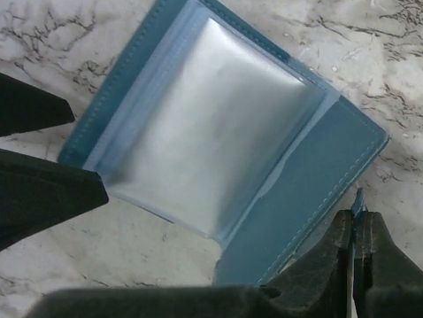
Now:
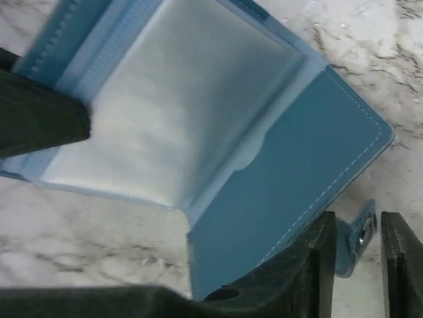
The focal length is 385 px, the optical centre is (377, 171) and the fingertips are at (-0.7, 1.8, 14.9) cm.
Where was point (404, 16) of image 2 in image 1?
[391, 58]
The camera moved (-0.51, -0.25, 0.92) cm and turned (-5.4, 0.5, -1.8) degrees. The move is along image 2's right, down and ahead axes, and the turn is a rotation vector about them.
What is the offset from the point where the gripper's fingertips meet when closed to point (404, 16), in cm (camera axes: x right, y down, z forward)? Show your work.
In image 1: (391, 58)
Lens distortion: small
With the camera's turn undone = (391, 58) rotated by (5.4, -0.5, 1.8) degrees = (392, 18)
Disparity in x = 392 - 404 = -12 px
Pixels from centre = 392 - 377 = 15 px
Depth = (focal length * move right - pixels from centre * move ahead) / disparity = (385 * (-0.51) - 15 * 0.92) / (-12) = (-196.35 - 13.8) / (-12) = -210.15 / (-12) = 17.5 cm
Right of the camera = (x - centre x) * depth / focal length = (404 - 377) * 17.5 / 385 = 1.2 cm
Down from the camera = (y - centre y) * depth / focal length = (16 - 171) * 17.5 / 385 = -7.0 cm
Offset = (right, down, depth) - fingertips = (1.2, -7.0, 17.5) - (-0.7, 1.8, 14.9) = (1.9, -8.8, 2.6) cm
Would closing now pinch that exact spot? no
